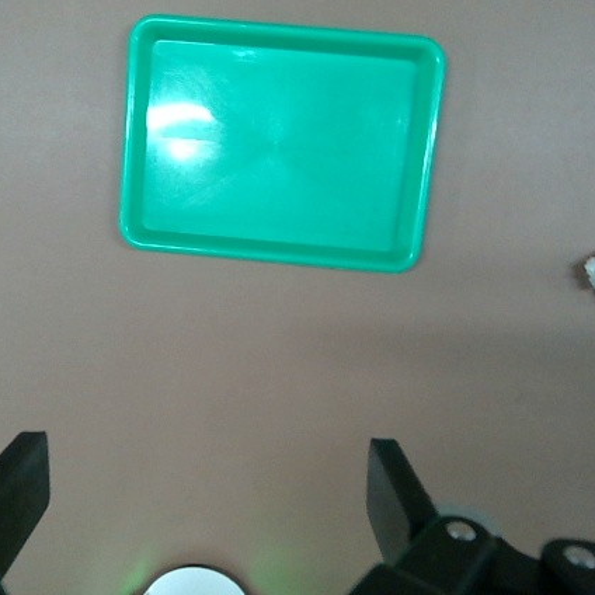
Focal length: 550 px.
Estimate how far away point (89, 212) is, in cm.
63.2
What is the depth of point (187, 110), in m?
0.610
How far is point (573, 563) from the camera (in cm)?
9.5
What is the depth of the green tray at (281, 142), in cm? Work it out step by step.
Actual size ≈ 33.6 cm
Edges: (125, 131), (432, 156)
Size in the image = sqrt((432 - 125)^2 + (156 - 131)^2) = 308 px
Depth = focal length * actual size / size in the image = 550 * 33.6 / 308 = 60.0 cm
